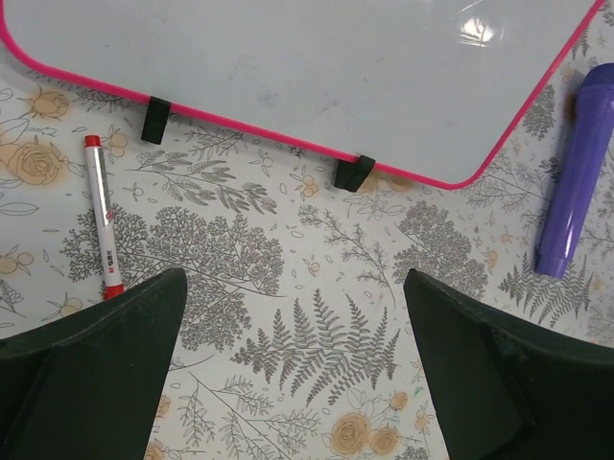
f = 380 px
Is the direct distance between the whiteboard at <416, 85> and the gripper's fingertips over 10 inches? Yes or no?
No
The whiteboard at <416, 85>: which way does the small red cap at <92, 141> have to move to get there, right or left?
Right
In the camera view, which horizontal direction from the gripper is the marker at <103, 211> in?
Left
Up or down in the image: which way must the whiteboard at <416, 85> move to reach the marker at <103, 211>?
Down
Relative to the photo, should the small red cap at <92, 141> be pushed down or up so it arrives at the marker at <103, 211>?
Down
